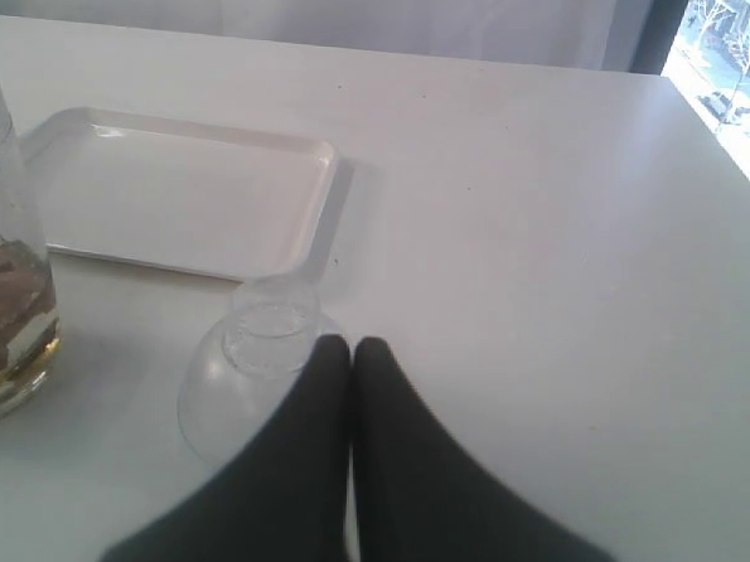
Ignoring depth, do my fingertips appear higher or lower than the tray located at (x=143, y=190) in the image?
Lower

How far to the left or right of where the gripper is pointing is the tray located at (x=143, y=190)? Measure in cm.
left 14.7

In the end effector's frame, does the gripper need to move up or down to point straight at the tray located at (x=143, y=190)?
down

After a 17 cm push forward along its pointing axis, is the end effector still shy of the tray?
Yes

